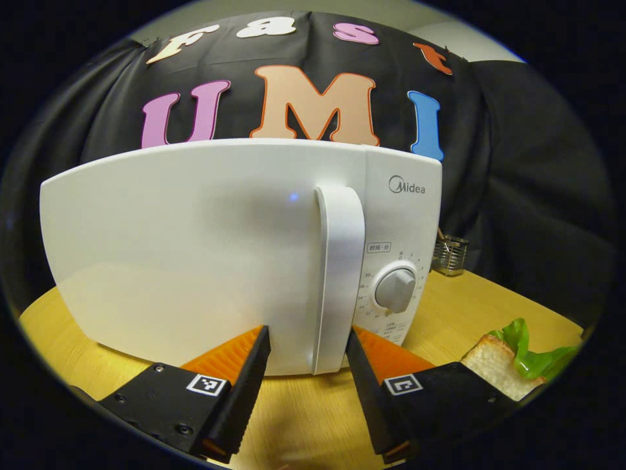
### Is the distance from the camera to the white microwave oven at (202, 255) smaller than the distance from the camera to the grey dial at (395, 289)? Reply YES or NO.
YES.

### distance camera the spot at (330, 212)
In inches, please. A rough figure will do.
About 4 inches.

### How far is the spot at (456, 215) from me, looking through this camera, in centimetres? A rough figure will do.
About 60 centimetres.

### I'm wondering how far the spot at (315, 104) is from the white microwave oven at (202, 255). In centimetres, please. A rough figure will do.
About 51 centimetres.

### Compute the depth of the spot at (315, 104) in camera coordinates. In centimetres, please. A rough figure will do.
About 43 centimetres.

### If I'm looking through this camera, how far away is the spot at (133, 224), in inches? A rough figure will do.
About 4 inches.

